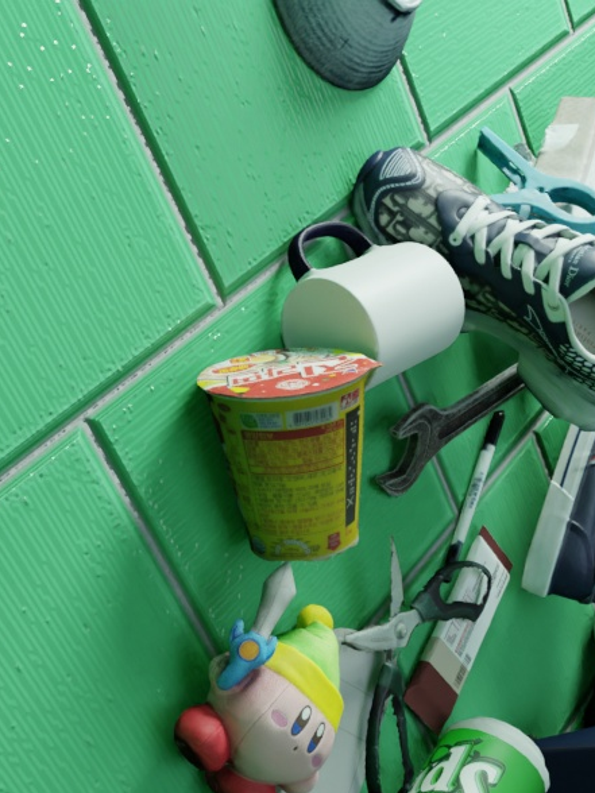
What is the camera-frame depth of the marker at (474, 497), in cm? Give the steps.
Edge pixels: (501, 410), (450, 565)
Actual size across the line of sight ≈ 12.6 cm
Size in the image = sqrt((501 - 450)^2 + (565 - 410)^2) = 163 px
Focal length ≈ 1240 px
Distance = focal length * actual size / size in the image = 1240 * 12.6 / 163 = 95.9 cm
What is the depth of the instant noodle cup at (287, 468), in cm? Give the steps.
Edge pixels: (287, 350), (287, 562)
Actual size across the line of sight ≈ 12.8 cm
Size in the image = 562 - 350 = 212 px
Distance = focal length * actual size / size in the image = 1240 * 12.8 / 212 = 74.9 cm
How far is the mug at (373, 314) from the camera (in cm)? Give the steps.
Edge pixels: (282, 305), (465, 305)
Actual size across the line of sight ≈ 11.9 cm
Size in the image = 465 - 282 = 183 px
Distance = focal length * actual size / size in the image = 1240 * 11.9 / 183 = 80.6 cm
